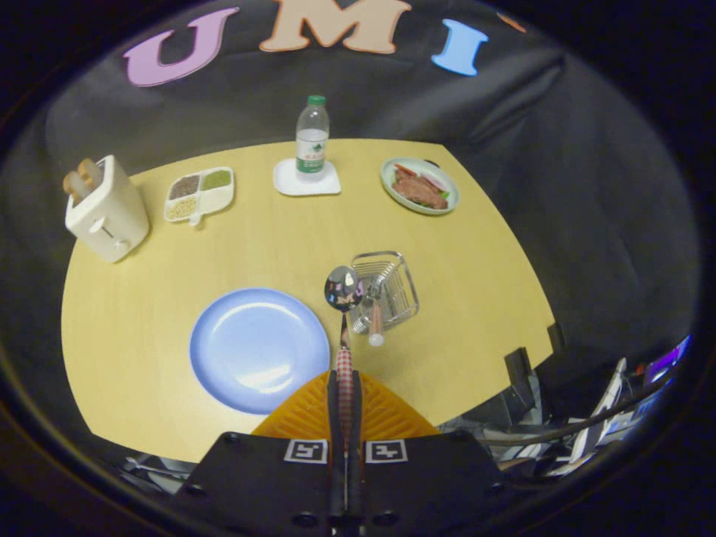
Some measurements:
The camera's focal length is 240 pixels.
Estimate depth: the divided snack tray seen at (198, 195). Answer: About 15.8 inches from the camera.
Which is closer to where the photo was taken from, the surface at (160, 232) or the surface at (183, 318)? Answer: That's the surface at (183, 318).
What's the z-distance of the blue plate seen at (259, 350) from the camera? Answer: 12.0 inches or so.
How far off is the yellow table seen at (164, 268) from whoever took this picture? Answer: Maybe 13.1 inches.
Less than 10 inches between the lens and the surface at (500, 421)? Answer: No
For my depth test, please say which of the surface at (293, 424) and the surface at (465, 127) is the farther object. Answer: the surface at (465, 127)
